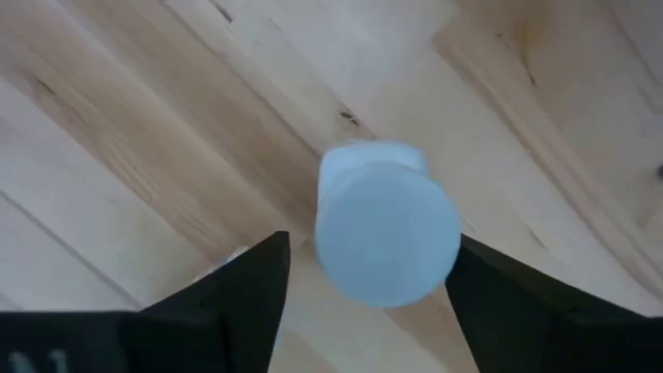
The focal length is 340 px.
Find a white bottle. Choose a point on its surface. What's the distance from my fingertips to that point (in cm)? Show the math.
Where the fingertips would meet: at (365, 245), depth ≈ 10.9 cm
White bottle: at (387, 223), depth ≈ 8.9 cm
Ahead = object depth - fingertip depth = 8.9 - 10.9 = -2.0 cm
Right of the fingertips ≈ 0.4 cm
Down from the fingertips ≈ -0.9 cm
Distance = √(ahead² + right² + down²) = √((-2.0)² + 0.4² + (-0.9)²) = 2.2 cm
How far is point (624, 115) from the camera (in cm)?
17.2
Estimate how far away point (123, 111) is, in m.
0.159
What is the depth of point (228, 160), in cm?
16.6
